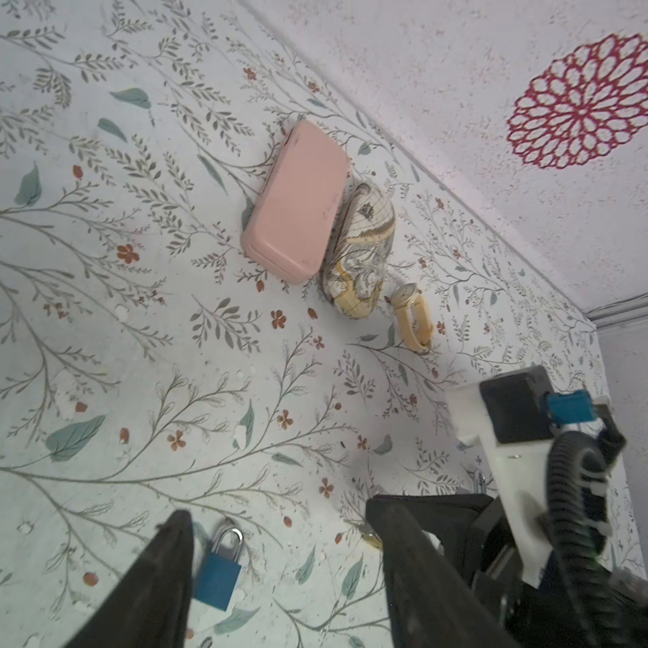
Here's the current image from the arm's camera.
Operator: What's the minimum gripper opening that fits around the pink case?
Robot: 72 mm
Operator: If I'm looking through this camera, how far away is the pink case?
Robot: 308 mm
